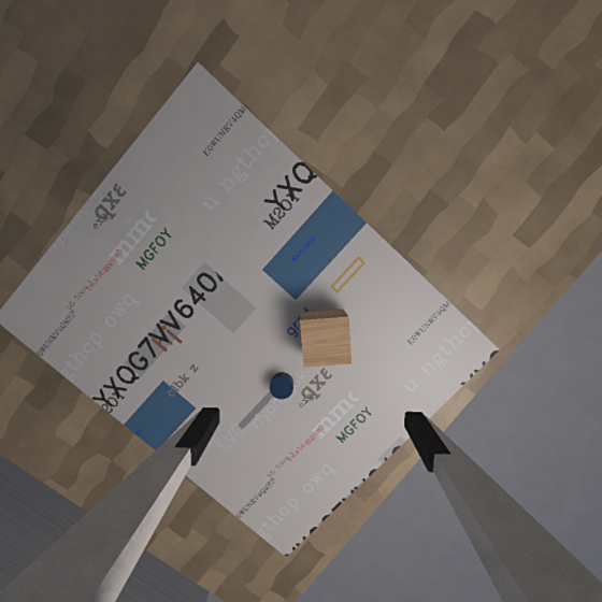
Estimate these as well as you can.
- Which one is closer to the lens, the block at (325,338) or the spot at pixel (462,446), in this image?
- The block at (325,338)
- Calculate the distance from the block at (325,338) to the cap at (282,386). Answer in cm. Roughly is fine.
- Around 8 cm
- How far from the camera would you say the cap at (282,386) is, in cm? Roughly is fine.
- Around 35 cm
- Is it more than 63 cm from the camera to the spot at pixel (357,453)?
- No
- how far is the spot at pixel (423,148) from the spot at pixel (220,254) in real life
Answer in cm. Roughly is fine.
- Around 22 cm
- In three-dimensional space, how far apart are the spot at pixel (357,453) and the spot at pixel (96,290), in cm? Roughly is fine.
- Around 33 cm
